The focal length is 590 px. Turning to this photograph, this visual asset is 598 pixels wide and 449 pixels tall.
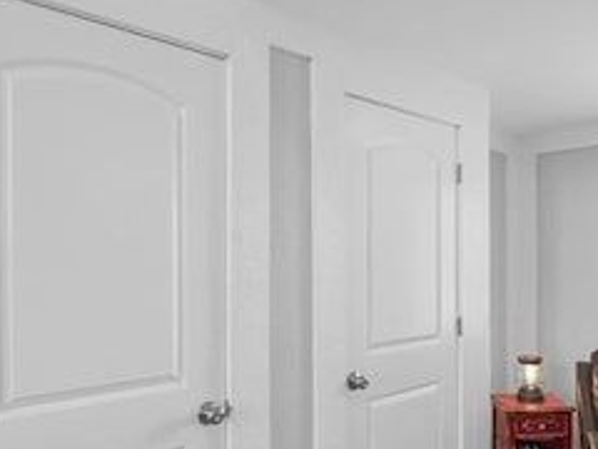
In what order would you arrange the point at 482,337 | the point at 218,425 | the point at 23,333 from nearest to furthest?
the point at 23,333 < the point at 218,425 < the point at 482,337

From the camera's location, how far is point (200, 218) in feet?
6.04

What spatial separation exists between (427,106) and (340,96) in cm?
55

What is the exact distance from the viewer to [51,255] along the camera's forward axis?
1578 millimetres

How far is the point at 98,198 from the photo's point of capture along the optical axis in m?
1.66

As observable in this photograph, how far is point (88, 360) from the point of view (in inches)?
63.4

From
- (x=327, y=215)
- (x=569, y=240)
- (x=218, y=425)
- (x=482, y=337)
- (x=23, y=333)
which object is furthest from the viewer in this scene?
(x=569, y=240)

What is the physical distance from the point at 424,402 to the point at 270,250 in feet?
3.50

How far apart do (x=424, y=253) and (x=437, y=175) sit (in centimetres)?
36

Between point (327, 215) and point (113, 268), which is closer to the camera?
point (113, 268)

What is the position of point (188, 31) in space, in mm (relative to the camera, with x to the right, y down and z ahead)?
(-298, -549, 1846)

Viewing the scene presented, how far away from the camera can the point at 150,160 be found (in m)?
1.76

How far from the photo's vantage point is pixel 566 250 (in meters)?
3.59

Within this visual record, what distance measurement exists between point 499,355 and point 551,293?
54 centimetres

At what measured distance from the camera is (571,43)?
90.6 inches

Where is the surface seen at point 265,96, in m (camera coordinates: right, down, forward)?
(-0.09, -0.41, 2.01)

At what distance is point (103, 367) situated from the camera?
64.3 inches

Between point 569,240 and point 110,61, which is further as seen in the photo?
point 569,240

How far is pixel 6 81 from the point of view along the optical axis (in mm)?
1561

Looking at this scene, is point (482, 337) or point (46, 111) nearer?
point (46, 111)

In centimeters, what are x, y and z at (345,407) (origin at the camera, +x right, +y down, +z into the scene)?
(19, 70, 216)

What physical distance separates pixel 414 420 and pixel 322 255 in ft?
2.94

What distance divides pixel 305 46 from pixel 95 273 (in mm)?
1062
